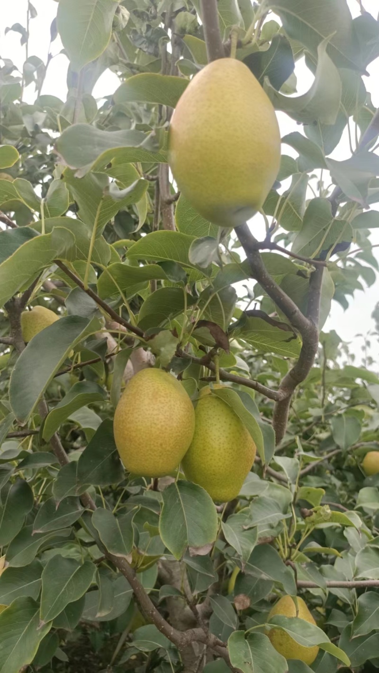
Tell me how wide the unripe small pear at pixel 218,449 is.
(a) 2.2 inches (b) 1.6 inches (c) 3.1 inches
a
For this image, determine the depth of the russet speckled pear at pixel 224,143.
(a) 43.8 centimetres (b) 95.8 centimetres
a
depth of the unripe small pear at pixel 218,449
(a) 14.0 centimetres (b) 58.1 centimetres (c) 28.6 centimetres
b
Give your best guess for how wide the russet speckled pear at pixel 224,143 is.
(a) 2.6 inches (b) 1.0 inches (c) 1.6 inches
a
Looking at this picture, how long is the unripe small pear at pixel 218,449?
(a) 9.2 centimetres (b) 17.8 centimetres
a
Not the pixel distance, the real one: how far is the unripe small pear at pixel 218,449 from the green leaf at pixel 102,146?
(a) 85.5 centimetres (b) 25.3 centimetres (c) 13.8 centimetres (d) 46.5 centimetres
b
